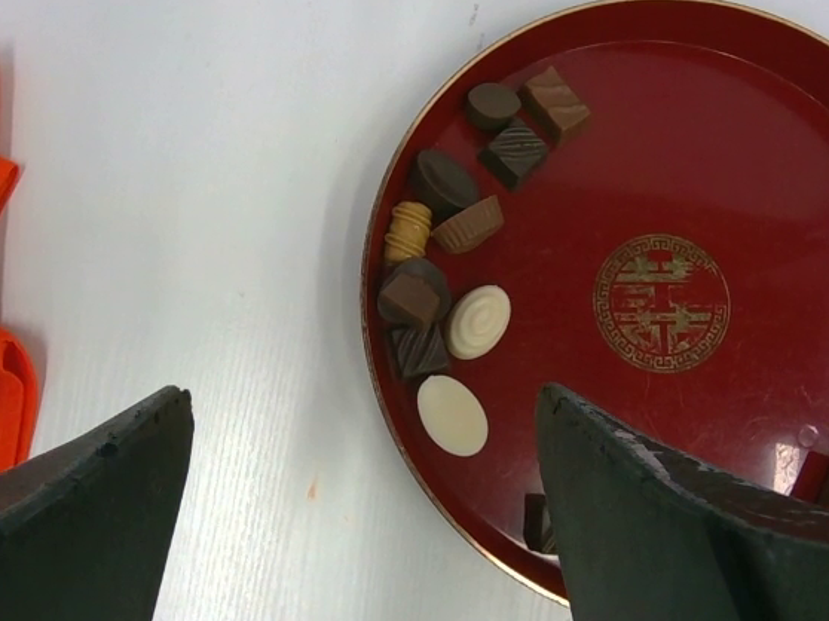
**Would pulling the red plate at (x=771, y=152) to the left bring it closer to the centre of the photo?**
yes

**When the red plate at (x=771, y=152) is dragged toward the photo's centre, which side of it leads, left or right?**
left

